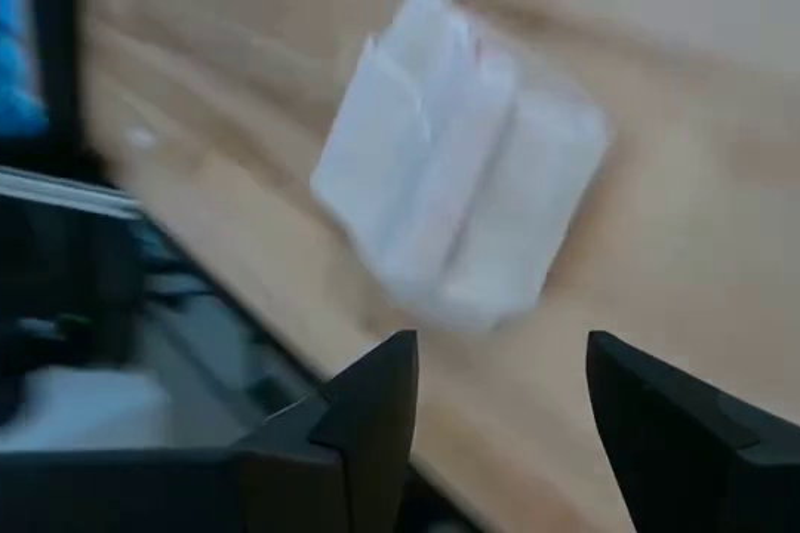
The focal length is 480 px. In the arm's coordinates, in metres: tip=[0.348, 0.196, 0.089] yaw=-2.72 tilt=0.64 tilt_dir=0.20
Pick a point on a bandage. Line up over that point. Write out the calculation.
Bandage: at (460, 176)
Where the gripper would land: (631, 271)
Offset right in the image ≈ -0.049 m
Offset up in the image ≈ 0.036 m
Image right, in the arm's axes = (cos(yaw), sin(yaw)) = (cos(-2.72), sin(-2.72)) = (-0.912, -0.409)
Image up, in the arm's axes = (-sin(yaw), cos(yaw)) = (0.409, -0.912)
Move = offset right × image right + offset up × image up = -0.049 × (-0.912, -0.409) + 0.036 × (0.409, -0.912) = (0.059, -0.013) m
Goal = tip + move = (0.348, 0.196) + (0.059, -0.013) = (0.407, 0.183) m
Length of the move = √(0.059² + (-0.013)²) = 0.060 m
Lined up to begin with (within 0.02 m)? 0.060 ≥ 0.02, so no
